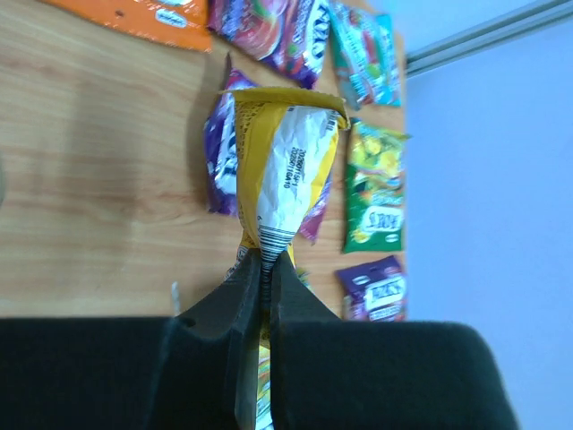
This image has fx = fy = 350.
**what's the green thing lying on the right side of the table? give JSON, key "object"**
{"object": "small sealed packet"}

**distance the yellow packet at [285, 161] and the surface at [556, 139]**
517 millimetres

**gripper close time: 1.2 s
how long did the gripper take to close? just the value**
1.2 s

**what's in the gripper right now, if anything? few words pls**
a snack-style packet

**What is the true 3D distance from the surface at [535, 57] to the surface at [422, 33]?**
169 millimetres

**Please report the distance between the lens and the surface at [386, 272].**
461 millimetres

**How distant is the surface at [386, 272] from the surface at [321, 236]?**
121 millimetres

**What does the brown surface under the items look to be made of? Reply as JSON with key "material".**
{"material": "wood or wood-look laminate"}

